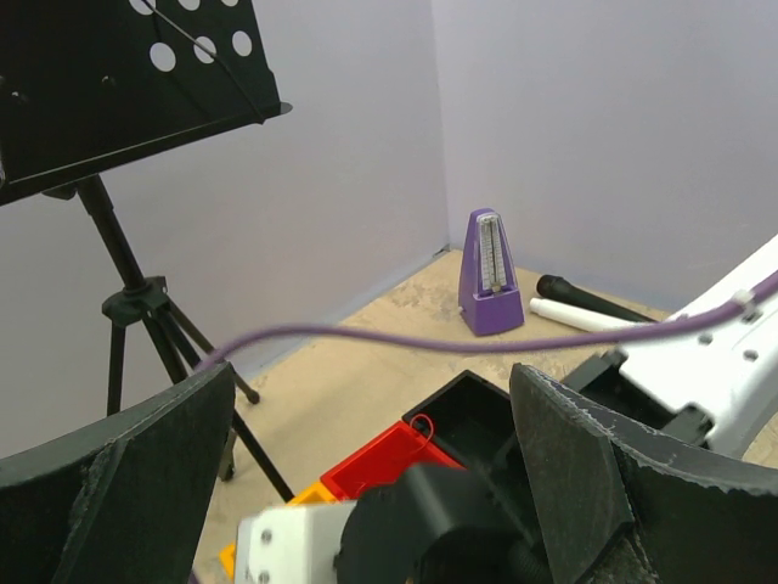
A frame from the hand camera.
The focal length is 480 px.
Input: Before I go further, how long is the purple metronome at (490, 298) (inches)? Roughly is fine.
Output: Roughly 8 in.
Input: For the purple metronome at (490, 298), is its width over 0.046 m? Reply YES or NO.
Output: YES.
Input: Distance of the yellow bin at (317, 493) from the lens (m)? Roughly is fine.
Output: Roughly 0.50 m.
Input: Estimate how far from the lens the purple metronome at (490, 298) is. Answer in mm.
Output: Roughly 791 mm.
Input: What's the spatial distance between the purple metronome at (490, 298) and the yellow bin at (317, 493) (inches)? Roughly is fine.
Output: Roughly 17 in.
